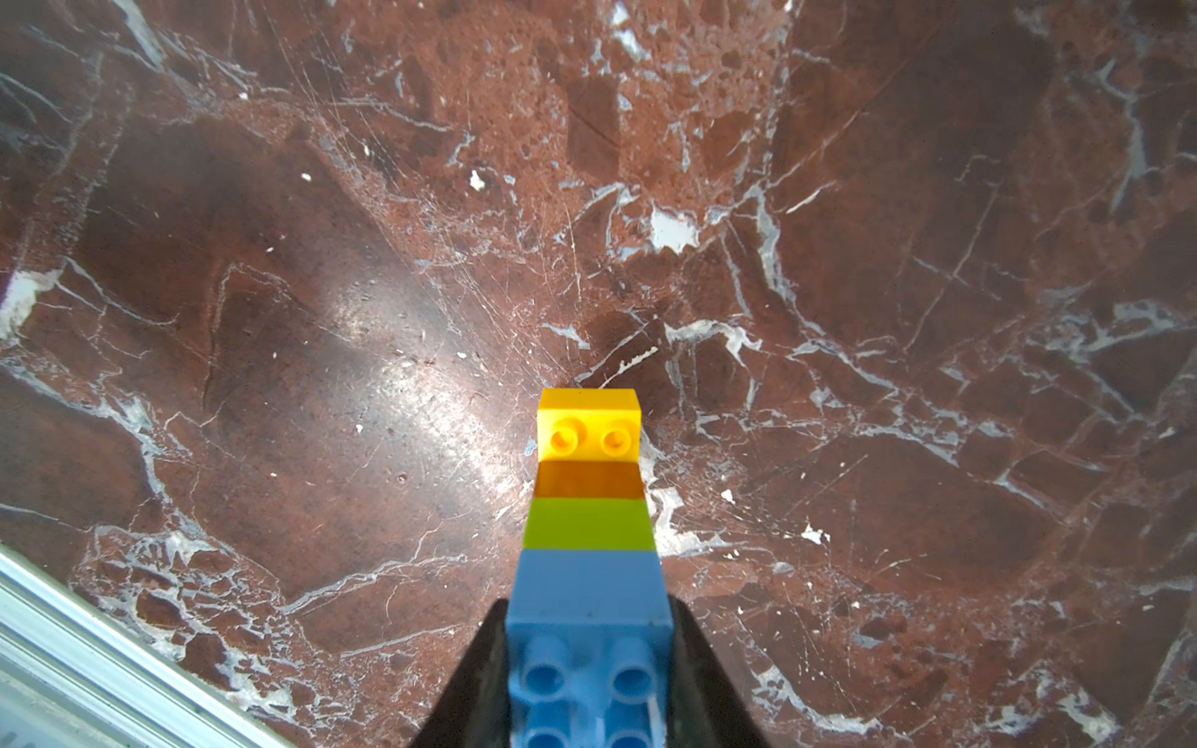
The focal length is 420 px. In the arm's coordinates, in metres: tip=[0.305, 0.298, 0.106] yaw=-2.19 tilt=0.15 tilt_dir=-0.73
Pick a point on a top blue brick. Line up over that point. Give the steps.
Top blue brick: pixel (586, 584)
Spot straight below the gripper: (588, 616)
Gap right in the picture: about 0.000 m
Gap up in the picture: about 0.012 m
Picture right, in the arm's axes = (cos(yaw), sin(yaw)) = (cos(-2.19), sin(-2.19)) = (-0.580, -0.814)
Picture up, in the arm's axes = (-sin(yaw), cos(yaw)) = (0.814, -0.580)
Move = gap right * picture right + gap up * picture up = 0.000 * (-0.580, -0.814) + 0.012 * (0.814, -0.580) = (0.010, -0.007) m
Target = tip + move = (0.305, 0.298) + (0.010, -0.007) = (0.315, 0.291) m
Distance to move = sqrt(0.010^2 + (-0.007)^2) = 0.012 m
Lined up to begin with (within 0.02 m)? 0.012 < 0.02, so yes
